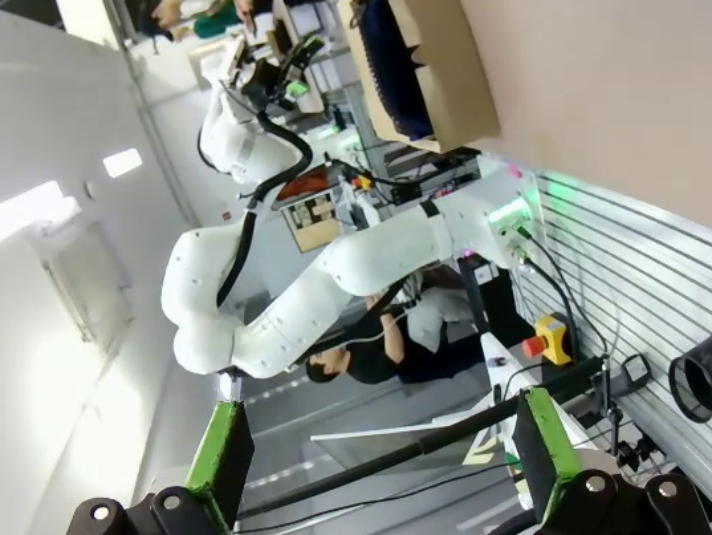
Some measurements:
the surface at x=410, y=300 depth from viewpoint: 259 centimetres
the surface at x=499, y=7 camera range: 44 centimetres
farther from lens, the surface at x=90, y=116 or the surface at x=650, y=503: the surface at x=90, y=116
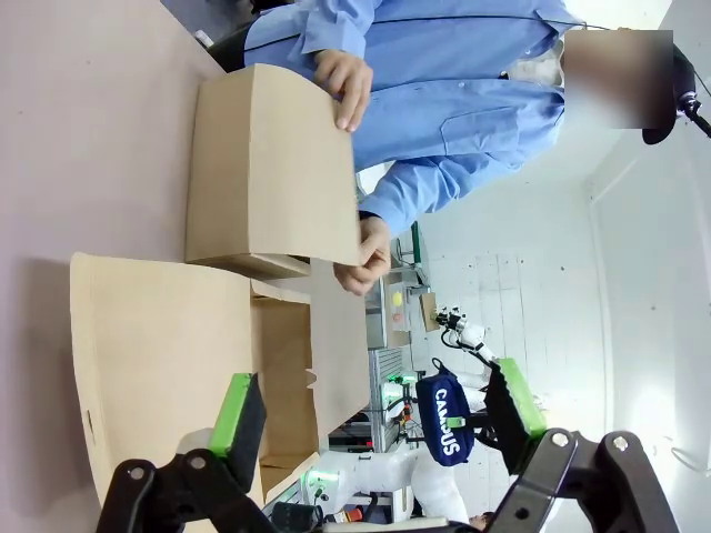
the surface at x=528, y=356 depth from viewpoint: 325 centimetres
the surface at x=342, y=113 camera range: 53 centimetres
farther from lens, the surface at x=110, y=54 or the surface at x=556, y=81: the surface at x=556, y=81
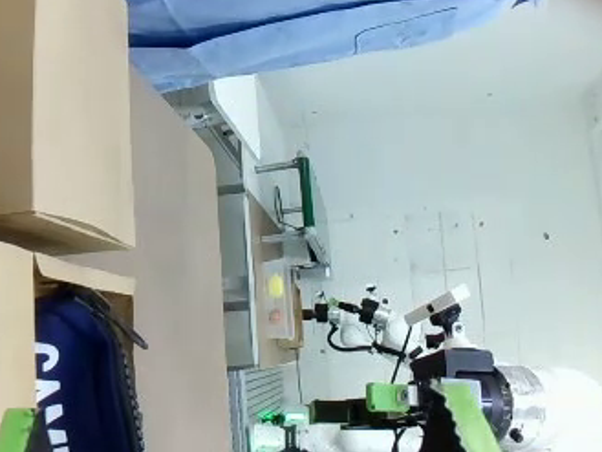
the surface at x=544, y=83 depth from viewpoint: 351 centimetres
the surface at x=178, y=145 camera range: 103 centimetres
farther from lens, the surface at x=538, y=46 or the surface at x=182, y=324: the surface at x=538, y=46
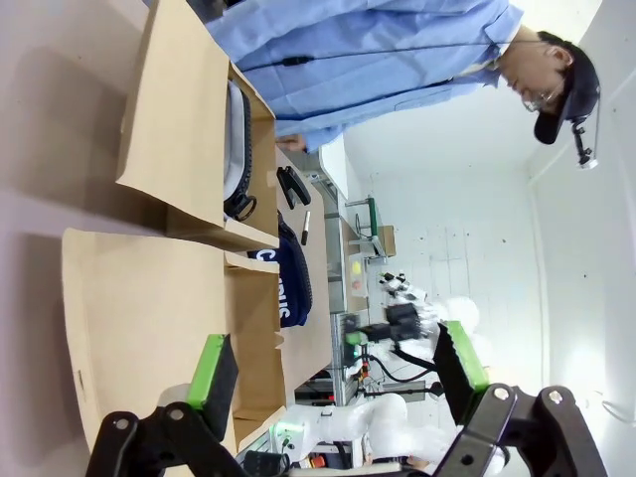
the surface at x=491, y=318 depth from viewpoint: 320 centimetres
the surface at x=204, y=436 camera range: 8 centimetres
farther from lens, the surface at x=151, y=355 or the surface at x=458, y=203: the surface at x=458, y=203
